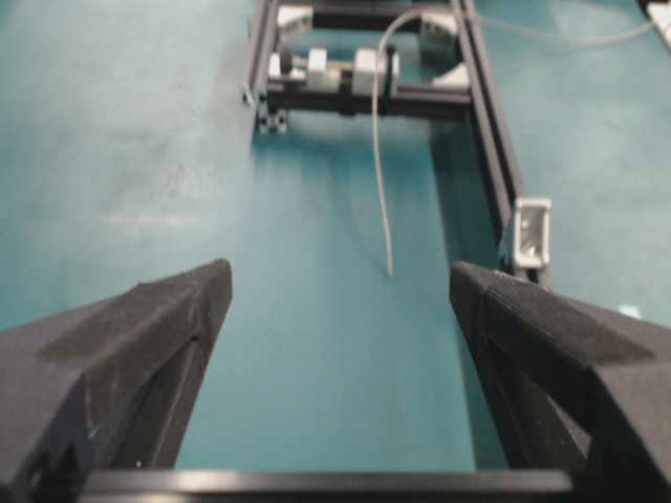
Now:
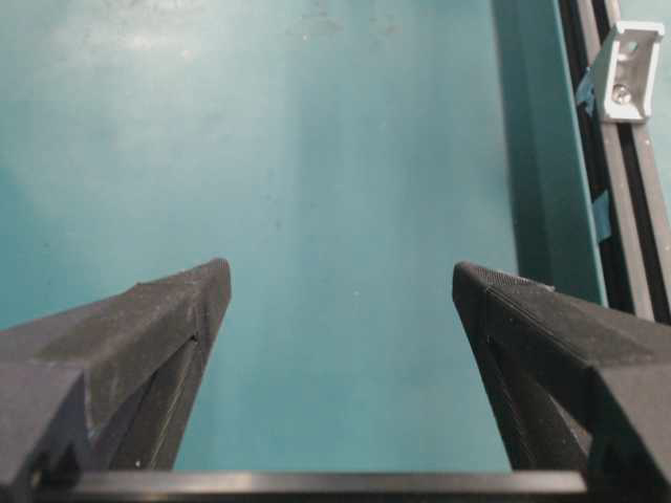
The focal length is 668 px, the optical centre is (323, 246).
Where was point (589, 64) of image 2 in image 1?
[504, 231]
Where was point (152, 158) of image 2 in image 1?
hidden
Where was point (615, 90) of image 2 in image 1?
[523, 247]
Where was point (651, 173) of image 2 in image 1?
hidden
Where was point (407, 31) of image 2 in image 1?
[374, 213]
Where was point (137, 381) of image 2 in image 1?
on the gripper
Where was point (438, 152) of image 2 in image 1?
[400, 296]
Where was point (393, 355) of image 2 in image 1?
[369, 443]
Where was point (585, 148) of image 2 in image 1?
hidden
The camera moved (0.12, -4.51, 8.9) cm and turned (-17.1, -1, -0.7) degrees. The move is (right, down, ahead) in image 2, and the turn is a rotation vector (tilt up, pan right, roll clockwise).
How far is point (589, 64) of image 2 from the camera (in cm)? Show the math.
In image 1: (504, 231)
Lens distortion: small
Corrected for the turn = (504, 231) rotated by (17.1, 1, 0.7) degrees = (528, 26)
Shift in x = 528 - 589 = -61 px
Pixels from centre = 528 - 323 = 205 px
Depth = (focal length × move right - pixels from centre × move ahead) / shift = (668 × 0.12 - 205 × 8.9) / (-61) = (80.16 - 1824.5) / (-61) = -1744.34 / (-61) = 28.6 cm
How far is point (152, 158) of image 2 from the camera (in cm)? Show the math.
In image 1: hidden, so can't triangulate
Depth ≈ 29.3 cm
